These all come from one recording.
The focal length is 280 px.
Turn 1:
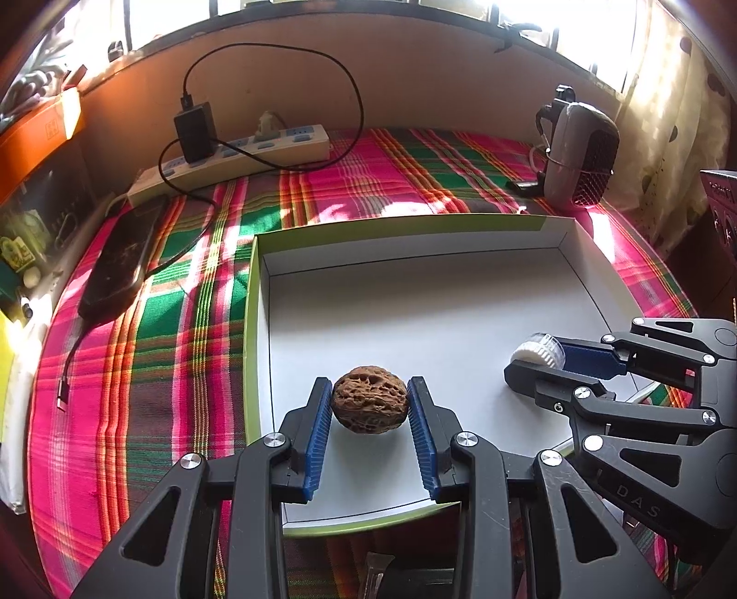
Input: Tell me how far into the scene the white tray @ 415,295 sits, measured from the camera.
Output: approximately 6.6 in
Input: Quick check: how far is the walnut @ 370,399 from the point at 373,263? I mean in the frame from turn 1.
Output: approximately 4.0 in
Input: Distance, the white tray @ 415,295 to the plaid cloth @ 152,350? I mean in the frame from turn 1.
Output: approximately 6.7 in
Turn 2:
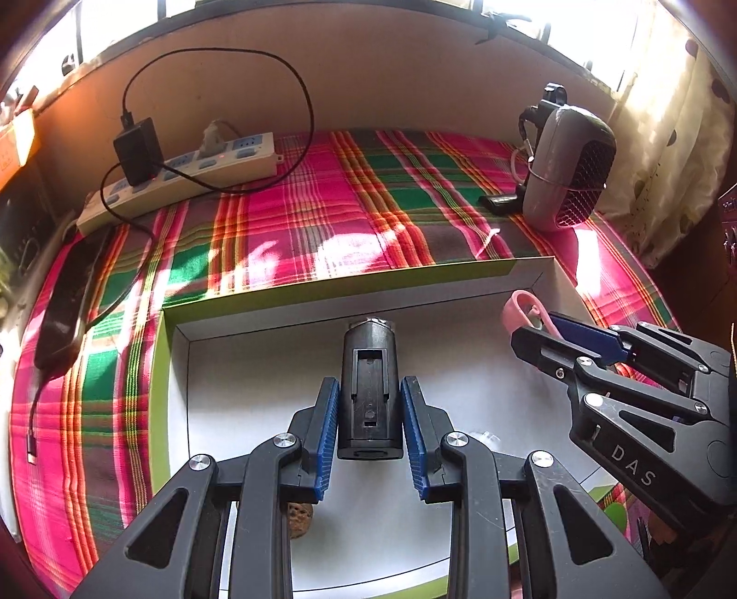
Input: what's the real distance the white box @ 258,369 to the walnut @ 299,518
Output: approximately 3.2 in
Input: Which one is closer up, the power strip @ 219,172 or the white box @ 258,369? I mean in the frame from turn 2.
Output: the white box
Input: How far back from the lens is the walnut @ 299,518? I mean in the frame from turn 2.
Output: approximately 3.4 in
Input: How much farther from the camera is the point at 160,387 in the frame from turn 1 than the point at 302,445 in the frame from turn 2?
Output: 2.0 in
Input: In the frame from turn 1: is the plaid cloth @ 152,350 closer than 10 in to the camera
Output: yes
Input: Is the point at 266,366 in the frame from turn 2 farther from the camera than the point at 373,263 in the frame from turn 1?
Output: no
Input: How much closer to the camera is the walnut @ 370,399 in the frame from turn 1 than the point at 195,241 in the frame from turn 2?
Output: 3.5 in
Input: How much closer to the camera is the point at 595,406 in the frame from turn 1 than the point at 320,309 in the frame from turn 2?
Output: 2.8 in
